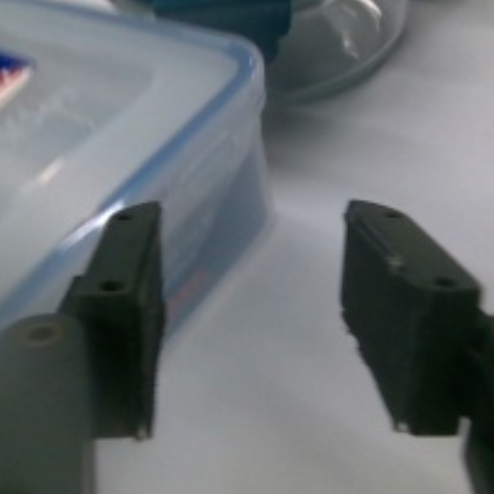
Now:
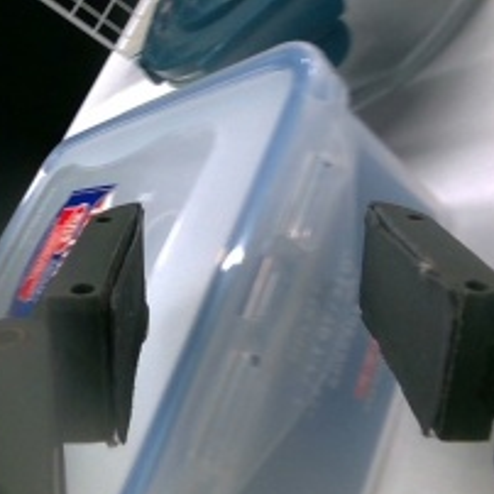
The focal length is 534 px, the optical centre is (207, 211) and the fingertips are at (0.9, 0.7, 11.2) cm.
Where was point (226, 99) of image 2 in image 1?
[172, 51]
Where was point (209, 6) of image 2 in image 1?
out of view
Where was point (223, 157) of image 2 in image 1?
[155, 100]
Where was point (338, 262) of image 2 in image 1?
[202, 217]
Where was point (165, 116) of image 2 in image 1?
[104, 30]
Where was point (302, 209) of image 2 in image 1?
[202, 171]
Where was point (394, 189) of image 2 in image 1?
[253, 185]
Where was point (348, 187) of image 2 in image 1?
[235, 168]
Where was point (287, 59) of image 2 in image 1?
[238, 54]
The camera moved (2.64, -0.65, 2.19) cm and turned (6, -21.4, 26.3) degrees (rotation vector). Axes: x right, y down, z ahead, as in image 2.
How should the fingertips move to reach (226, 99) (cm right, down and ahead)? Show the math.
Match in image 1: (172, 51)
Lens distortion: small
With the camera's turn undone = (172, 51) rotated by (-6, 21.4, -26.3) degrees = (312, 93)
Shift in x = 312 − 226 = 86 px
Pixels from centre = 312 − 207 = 105 px
Depth = (focal length × move right − pixels from centre × move ahead) / shift = (534 × 2.64 − 105 × 2.19) / 86 = (1409.76 − 229.95) / 86 = 1179.81 / 86 = 13.7 cm
Right of the camera = (x − centre x) × depth / focal length = (226 − 207) × 13.7 / 534 = 0.5 cm
Down from the camera = (y − centre y) × depth / focal length = (99 − 211) × 13.7 / 534 = -2.9 cm
Offset = (right, down, depth) − fingertips = (0.5, -2.9, 13.7) − (0.9, 0.7, 11.2) = (-0.4, -3.6, 2.5) cm
Between the fingers? no
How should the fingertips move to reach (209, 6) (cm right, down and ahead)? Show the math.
Match in image 1: out of view, so can't triangulate
Estimated depth ≈ 19.2 cm
Right of the camera = (x − centre x) × depth / focal length = (209 − 207) × 19.2 / 534 = 0.1 cm
Down from the camera = (y − centre y) × depth / focal length = (6 − 211) × 19.2 / 534 = -7.4 cm
Offset = (right, down, depth) − fingertips = (0.1, -7.4, 19.2) − (0.9, 0.7, 11.2) = (-0.8, -8.1, 8.0) cm
Between the fingers? no
